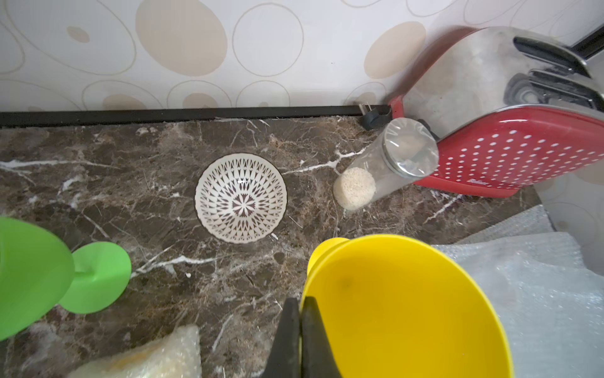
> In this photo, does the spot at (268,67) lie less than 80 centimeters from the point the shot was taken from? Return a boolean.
True
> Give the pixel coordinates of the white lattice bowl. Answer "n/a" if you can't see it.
(241,197)
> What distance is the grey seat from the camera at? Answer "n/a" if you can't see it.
n/a
